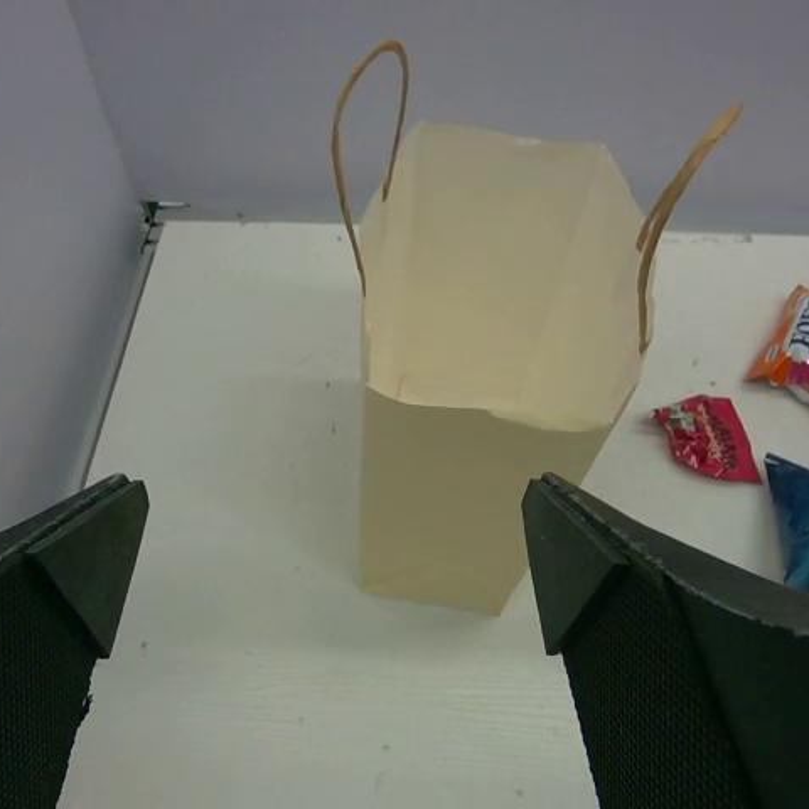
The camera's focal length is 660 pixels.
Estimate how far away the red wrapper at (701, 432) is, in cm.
59.3
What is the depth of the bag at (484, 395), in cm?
45.3
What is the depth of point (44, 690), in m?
0.103
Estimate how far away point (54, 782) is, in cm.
10.6
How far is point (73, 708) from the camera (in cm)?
11.3
